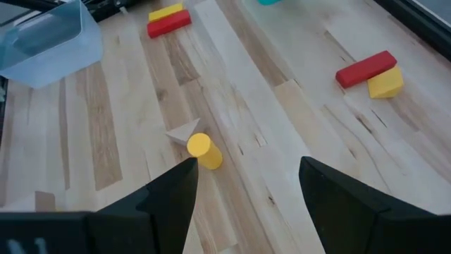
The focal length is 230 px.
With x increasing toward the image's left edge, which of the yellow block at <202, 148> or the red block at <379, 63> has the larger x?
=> The yellow block.
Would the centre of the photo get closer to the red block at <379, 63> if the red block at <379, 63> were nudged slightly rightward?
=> No.
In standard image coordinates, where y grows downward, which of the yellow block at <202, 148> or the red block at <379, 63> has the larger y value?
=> The yellow block.
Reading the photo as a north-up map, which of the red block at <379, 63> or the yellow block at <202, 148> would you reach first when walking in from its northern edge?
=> The red block.
